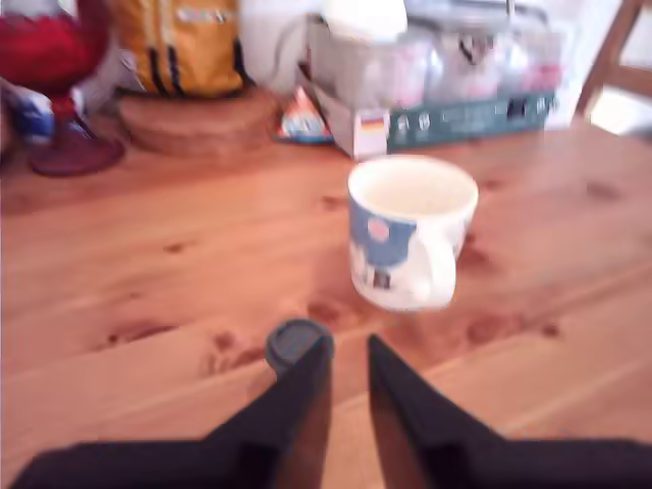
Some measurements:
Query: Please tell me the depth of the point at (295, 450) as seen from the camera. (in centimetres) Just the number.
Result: 8.5
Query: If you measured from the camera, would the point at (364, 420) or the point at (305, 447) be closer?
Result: point at (305, 447)
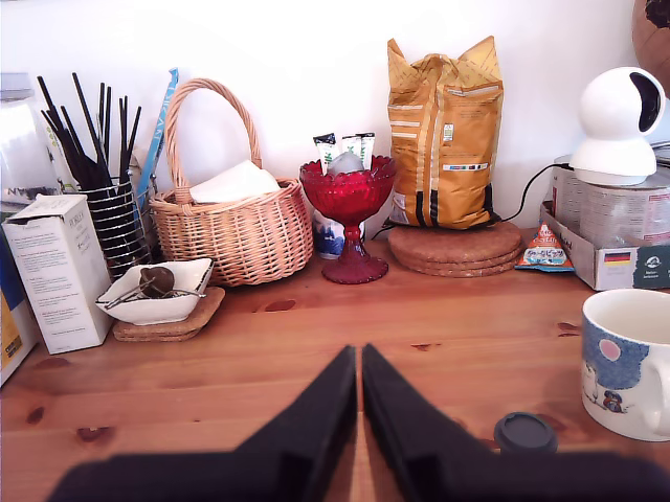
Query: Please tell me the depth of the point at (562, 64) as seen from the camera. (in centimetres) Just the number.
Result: 68.9
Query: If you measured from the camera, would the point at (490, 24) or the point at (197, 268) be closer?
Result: point at (197, 268)
